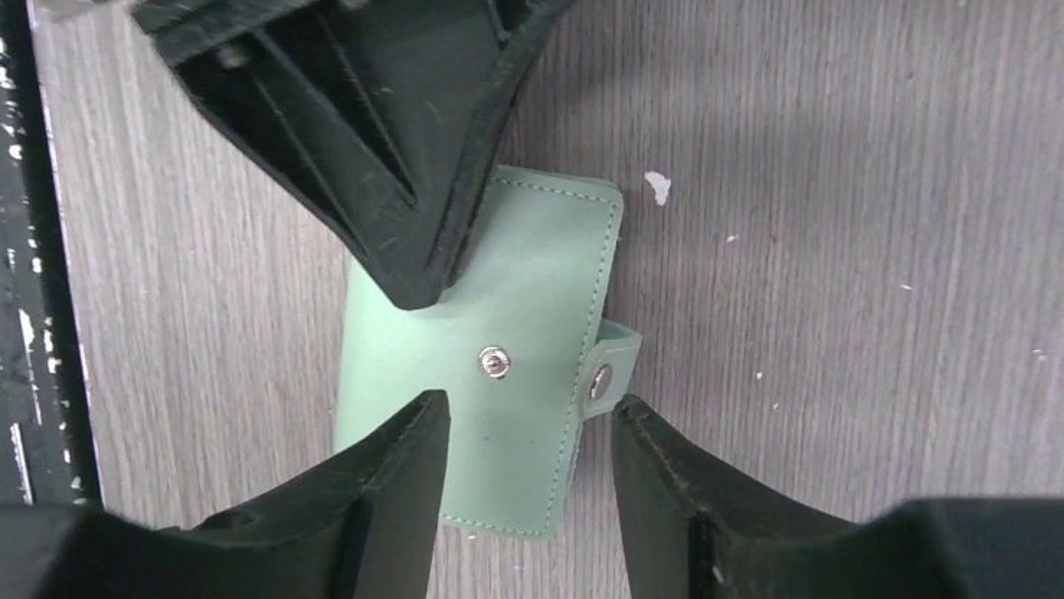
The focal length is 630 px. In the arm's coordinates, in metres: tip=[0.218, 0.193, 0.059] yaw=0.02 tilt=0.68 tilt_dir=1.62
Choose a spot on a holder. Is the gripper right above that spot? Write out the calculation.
Holder: pixel (511, 324)
Where the gripper would land: (529, 380)
Offset right in the picture ≈ -0.005 m
Offset up in the picture ≈ 0.015 m
Picture right, in the arm's axes = (cos(yaw), sin(yaw)) = (cos(0.02), sin(0.02)) = (1.000, 0.020)
Picture up, in the arm's axes = (-sin(yaw), cos(yaw)) = (-0.020, 1.000)
Move = offset right · picture right + offset up · picture up = -0.005 · (1.000, 0.020) + 0.015 · (-0.020, 1.000) = (-0.005, 0.015) m
Goal = tip + move = (0.218, 0.193) + (-0.005, 0.015) = (0.213, 0.208) m
Length of the move = √((-0.005)² + 0.015²) = 0.016 m
Lined up (within 0.02 m)? 0.016 < 0.02, so yes
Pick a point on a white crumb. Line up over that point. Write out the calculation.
White crumb: pixel (655, 187)
Where the gripper would land: (529, 380)
Offset right in the picture ≈ 0.038 m
Offset up in the picture ≈ 0.052 m
Picture right, in the arm's axes = (cos(yaw), sin(yaw)) = (cos(0.02), sin(0.02)) = (1.000, 0.020)
Picture up, in the arm's axes = (-sin(yaw), cos(yaw)) = (-0.020, 1.000)
Move = offset right · picture right + offset up · picture up = 0.038 · (1.000, 0.020) + 0.052 · (-0.020, 1.000) = (0.037, 0.053) m
Goal = tip + move = (0.218, 0.193) + (0.037, 0.053) = (0.255, 0.246) m
Length of the move = √(0.037² + 0.053²) = 0.065 m
Lined up to begin with (within 0.02 m)? 0.065 ≥ 0.02, so no
